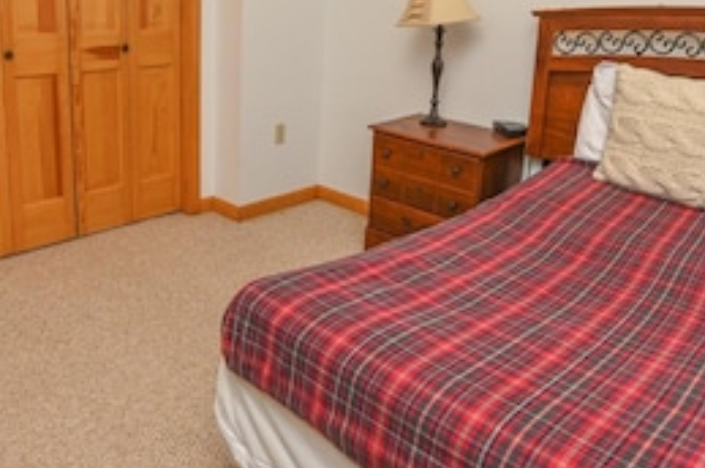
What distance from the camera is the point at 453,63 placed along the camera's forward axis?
313 centimetres

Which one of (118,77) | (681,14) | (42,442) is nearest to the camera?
(42,442)

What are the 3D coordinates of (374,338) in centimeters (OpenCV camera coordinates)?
(4, 19, 140)

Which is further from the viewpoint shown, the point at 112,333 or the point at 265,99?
the point at 265,99

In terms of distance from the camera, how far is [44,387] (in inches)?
85.2

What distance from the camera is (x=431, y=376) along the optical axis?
4.28 feet

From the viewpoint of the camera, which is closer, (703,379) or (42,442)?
(703,379)

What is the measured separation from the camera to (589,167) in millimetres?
2461

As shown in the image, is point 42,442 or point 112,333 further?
point 112,333

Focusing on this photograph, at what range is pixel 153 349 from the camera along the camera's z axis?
2.39 metres

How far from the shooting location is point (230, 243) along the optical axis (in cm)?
325

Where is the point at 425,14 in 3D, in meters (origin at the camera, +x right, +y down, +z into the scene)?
(0.30, -0.93, 2.76)

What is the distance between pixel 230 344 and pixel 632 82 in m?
1.58

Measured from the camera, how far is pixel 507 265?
5.89ft

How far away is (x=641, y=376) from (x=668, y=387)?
0.15 ft

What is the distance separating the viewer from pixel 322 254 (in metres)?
3.19

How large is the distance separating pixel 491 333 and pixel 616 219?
0.84m

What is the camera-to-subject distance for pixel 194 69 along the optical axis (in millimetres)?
3292

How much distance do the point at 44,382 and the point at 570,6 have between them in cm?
234

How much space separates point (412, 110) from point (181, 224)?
1284 mm

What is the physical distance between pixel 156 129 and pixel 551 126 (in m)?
1.86

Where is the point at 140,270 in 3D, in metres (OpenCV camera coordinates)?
(-0.90, 0.13, 2.92)

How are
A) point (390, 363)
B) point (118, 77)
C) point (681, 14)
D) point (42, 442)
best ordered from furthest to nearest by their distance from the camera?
1. point (118, 77)
2. point (681, 14)
3. point (42, 442)
4. point (390, 363)
